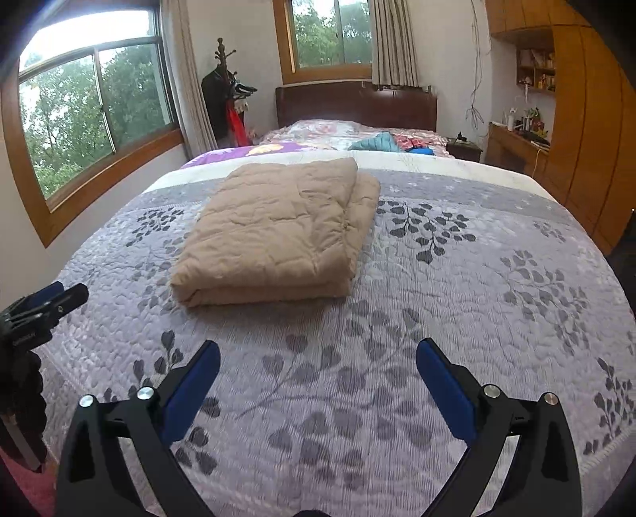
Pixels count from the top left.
Query: Range to the dark wooden headboard @ (357, 105)? A rough figure will do.
Result: 2.23 m.
Query: Please identify which of pixel (193, 310) and the coat stand @ (230, 90) is nearest the camera.
Result: Pixel (193, 310).
Query: Would pixel (469, 203) be more than 0.9 m from the camera in this shot? (yes/no)
Result: No.
Query: what's the gap in depth from pixel (379, 416) to pixel (412, 111)
A rough figure will do.
Result: 1.92 m.
Query: which is deeper pixel (378, 95) or pixel (299, 415)
Result: Pixel (378, 95).
Query: Give me the range from the camera to pixel (320, 193). A rough figure will do.
Result: 0.30 m.
